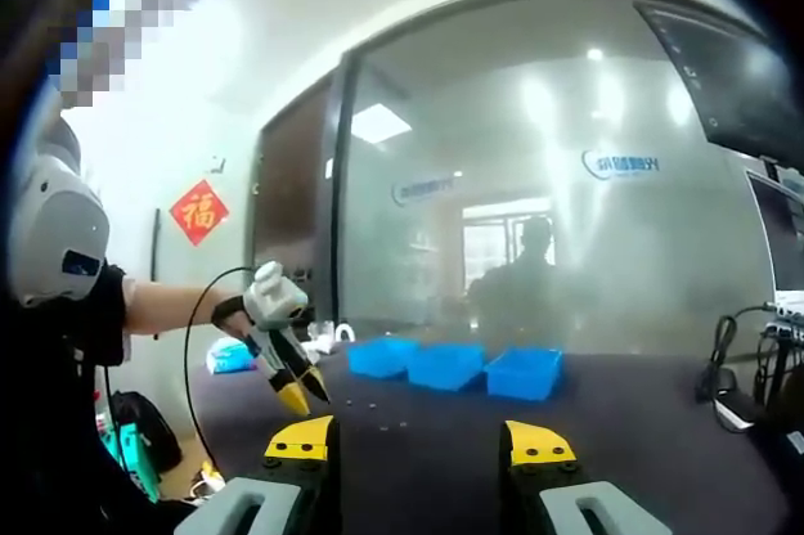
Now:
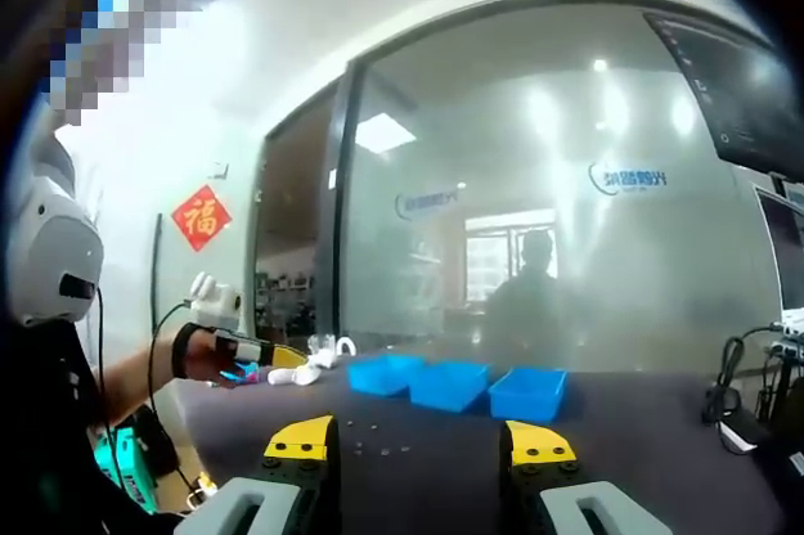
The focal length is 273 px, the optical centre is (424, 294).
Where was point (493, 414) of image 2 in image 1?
[489, 392]
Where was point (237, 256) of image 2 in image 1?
[235, 249]
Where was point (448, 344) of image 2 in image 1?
[446, 330]
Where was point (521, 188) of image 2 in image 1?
[517, 175]
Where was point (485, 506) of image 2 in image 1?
[482, 479]
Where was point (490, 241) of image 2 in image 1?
[488, 229]
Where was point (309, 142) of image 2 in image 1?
[305, 134]
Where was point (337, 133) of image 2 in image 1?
[333, 124]
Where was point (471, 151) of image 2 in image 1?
[466, 139]
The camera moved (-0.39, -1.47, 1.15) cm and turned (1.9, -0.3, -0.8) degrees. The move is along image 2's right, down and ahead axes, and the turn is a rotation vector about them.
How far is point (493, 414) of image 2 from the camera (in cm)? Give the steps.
Same point in image 1: (489, 392)
Lens distortion: too large to triangulate
Depth ≈ 42.5 cm
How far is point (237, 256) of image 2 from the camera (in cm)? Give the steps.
Same point in image 1: (235, 249)
Lens distortion: too large to triangulate
Depth ≈ 147.6 cm
